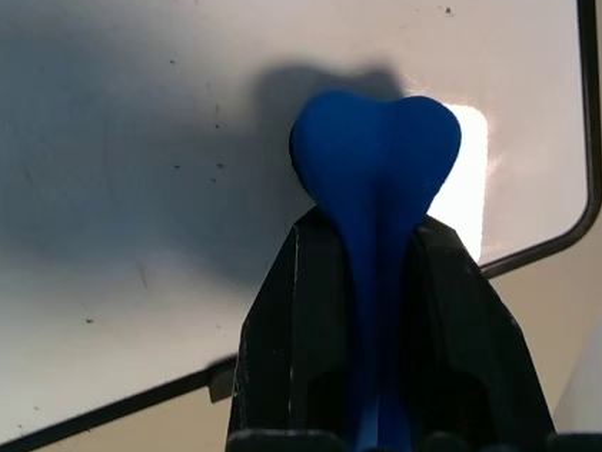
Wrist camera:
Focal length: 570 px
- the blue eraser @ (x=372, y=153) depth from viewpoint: 113 mm
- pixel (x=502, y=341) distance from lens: 85 mm
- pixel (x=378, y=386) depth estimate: 105 mm
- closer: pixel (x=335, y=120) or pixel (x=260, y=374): pixel (x=260, y=374)
